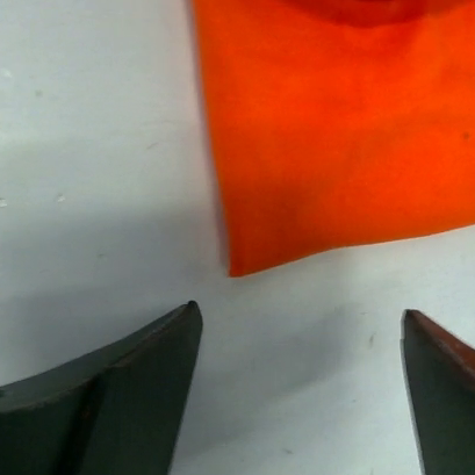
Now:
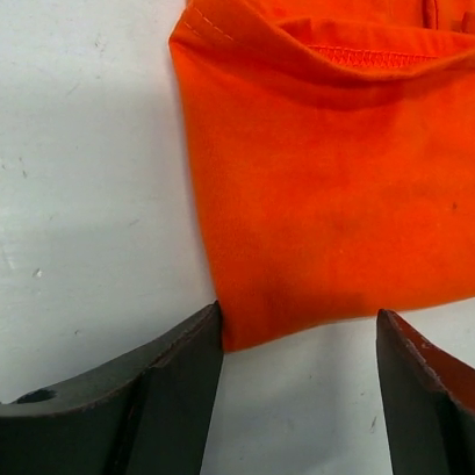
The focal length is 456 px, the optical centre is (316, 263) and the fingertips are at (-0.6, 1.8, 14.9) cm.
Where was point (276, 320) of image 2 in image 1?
[284, 247]
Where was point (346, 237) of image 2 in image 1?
[358, 167]
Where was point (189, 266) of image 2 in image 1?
[203, 192]
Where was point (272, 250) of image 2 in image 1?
[283, 179]
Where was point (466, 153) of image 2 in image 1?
out of view
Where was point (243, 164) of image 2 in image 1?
[257, 87]
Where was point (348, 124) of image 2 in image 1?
[367, 43]
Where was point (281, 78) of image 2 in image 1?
out of view
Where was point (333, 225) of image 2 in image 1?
[346, 154]
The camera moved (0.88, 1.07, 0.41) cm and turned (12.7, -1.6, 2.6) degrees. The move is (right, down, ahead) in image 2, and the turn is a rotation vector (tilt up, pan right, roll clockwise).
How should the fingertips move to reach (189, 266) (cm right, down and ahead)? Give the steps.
Match in image 1: (203, 192)
Lens distortion: small
Without the rotation = (203, 192) rotated by (-12.7, 1.6, -2.6) degrees = (217, 299)
Shift in y = 299 − 266 = 33 px
Pixels from centre = 299 − 263 = 36 px
Depth = (focal length × move down − pixels from centre × move ahead) ÷ shift = (456 × 1.07 − 36 × 0.41) ÷ 33 = (487.92 − 14.76) ÷ 33 = 473.16 ÷ 33 = 14.3 cm
Right of the camera = (x − centre x) × depth ÷ focal length = (189 − 316) × 14.3 ÷ 456 = -4.0 cm
Down from the camera = (y − centre y) × depth ÷ focal length = (266 − 263) × 14.3 ÷ 456 = 0.1 cm
From the fingertips = (right, down, depth) − fingertips = (-4.0, 0.1, 14.3) − (-0.6, 1.8, 14.9) = (-3.4, -1.7, -0.6) cm
Would the fingertips close on that exact spot? maybe
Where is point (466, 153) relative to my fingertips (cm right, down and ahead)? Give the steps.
Match in image 1: out of view, so can't triangulate
Depth by eye ≈ 22.5 cm
Right of the camera = (x − centre x) × depth ÷ focal length = (466 − 316) × 22.5 ÷ 456 = 7.4 cm
Down from the camera = (y − centre y) × depth ÷ focal length = (153 − 263) × 22.5 ÷ 456 = -5.4 cm
From the fingertips = (right, down, depth) − fingertips = (7.4, -5.4, 22.5) − (-0.6, 1.8, 14.9) = (8.0, -7.2, 7.6) cm
Would the fingertips close on that exact spot? no
